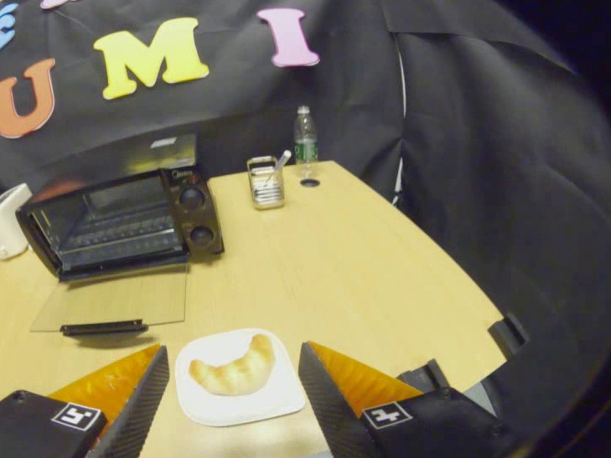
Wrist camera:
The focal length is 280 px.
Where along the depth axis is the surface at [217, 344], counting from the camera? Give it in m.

0.288 meters

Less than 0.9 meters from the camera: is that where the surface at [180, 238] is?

yes

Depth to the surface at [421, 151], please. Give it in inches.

37.5 inches

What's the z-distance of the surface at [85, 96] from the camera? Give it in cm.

53.5 centimeters

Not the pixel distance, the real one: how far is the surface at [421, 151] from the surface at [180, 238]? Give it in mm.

945 millimeters

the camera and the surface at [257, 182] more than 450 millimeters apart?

yes

